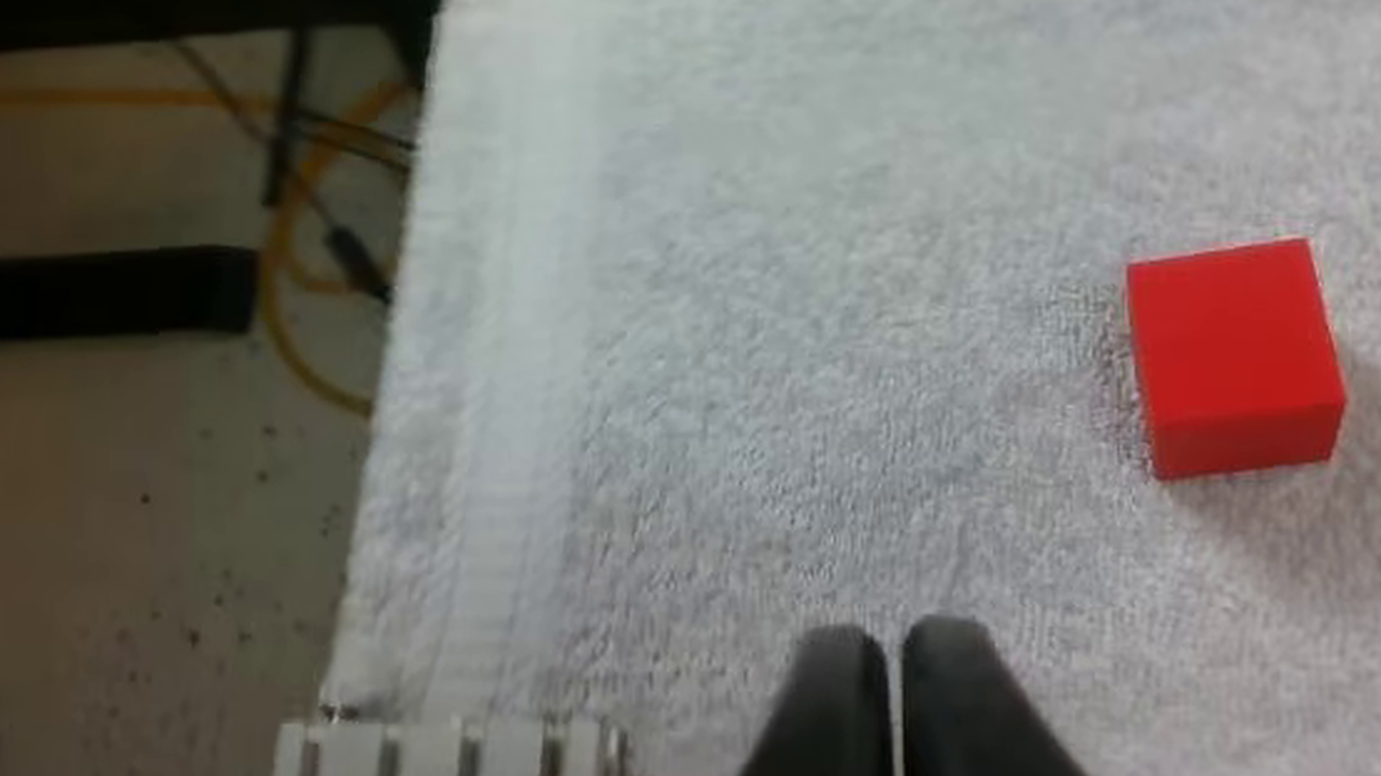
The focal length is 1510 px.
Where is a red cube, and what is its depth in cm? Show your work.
Location: (1235, 359)
Edge pixels: (1219, 251), (1254, 472)
Apparent size = sqrt((1254 - 1219)^2 + (472 - 251)^2) = 224 px
Real size: about 5.0 cm
Depth = focal length * real size / apparent size = 1510 * 5.0 / 224 = 33.7 cm
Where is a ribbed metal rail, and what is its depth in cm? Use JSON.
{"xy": [449, 774], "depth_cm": 32.9}
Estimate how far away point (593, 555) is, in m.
0.361
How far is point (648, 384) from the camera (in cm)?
37.9
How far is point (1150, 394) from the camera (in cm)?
31.0
